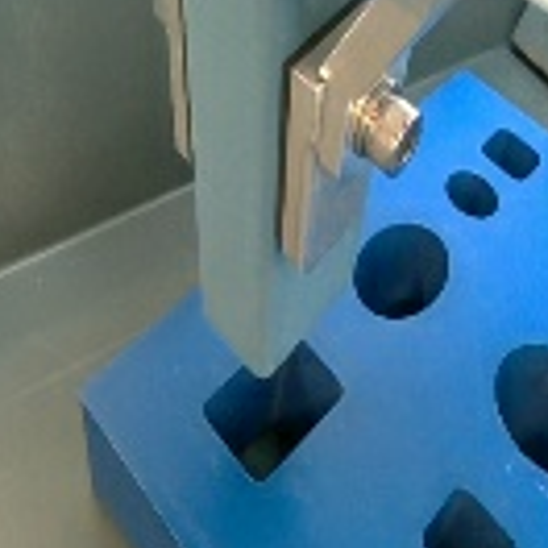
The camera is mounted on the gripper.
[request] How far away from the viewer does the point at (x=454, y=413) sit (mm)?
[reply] Maybe 222 mm.
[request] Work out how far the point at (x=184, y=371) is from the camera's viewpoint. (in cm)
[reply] The point at (x=184, y=371) sits about 21.7 cm away.
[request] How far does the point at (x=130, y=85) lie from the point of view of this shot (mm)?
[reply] Its depth is about 298 mm.
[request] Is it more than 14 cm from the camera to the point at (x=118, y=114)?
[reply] Yes
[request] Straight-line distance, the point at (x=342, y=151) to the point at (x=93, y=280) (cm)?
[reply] I'd say 19.9 cm.
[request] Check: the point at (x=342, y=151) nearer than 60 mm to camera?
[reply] No
